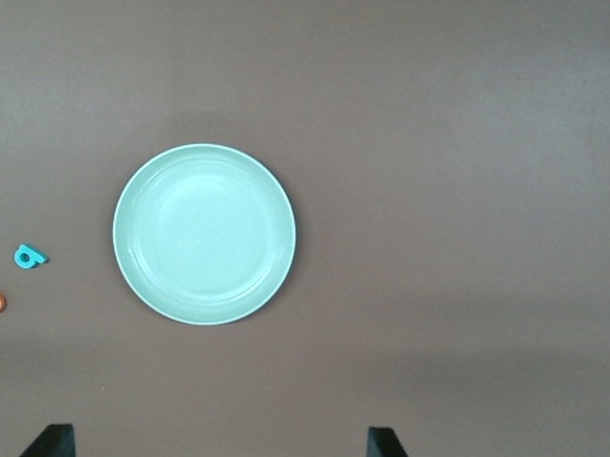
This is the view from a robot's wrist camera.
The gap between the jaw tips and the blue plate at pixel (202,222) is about 41.0cm.
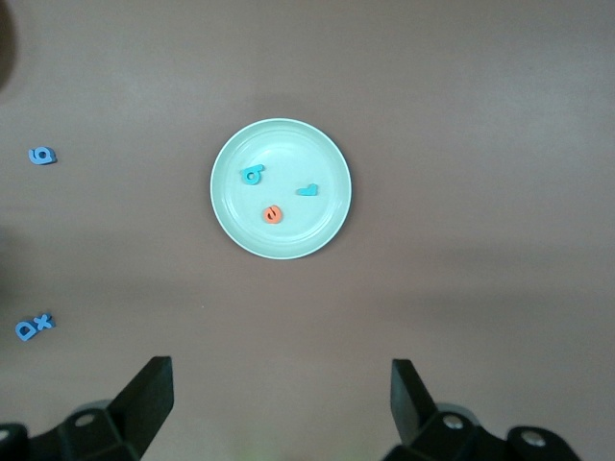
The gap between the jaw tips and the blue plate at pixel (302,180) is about 39.8cm.
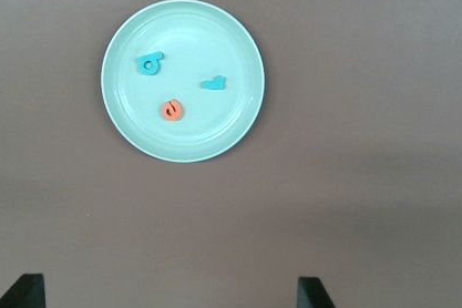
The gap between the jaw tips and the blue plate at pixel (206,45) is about 40.2cm.
